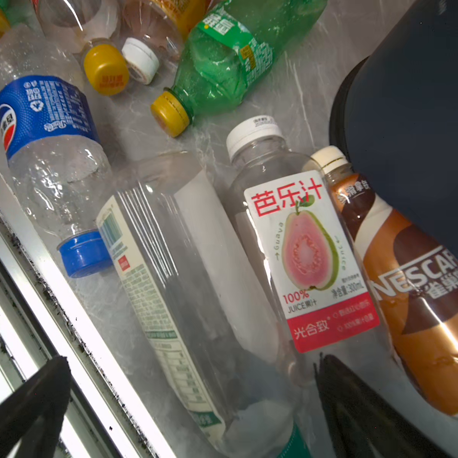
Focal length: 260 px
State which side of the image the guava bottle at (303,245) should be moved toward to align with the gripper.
left
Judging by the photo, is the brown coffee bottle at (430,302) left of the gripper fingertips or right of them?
right
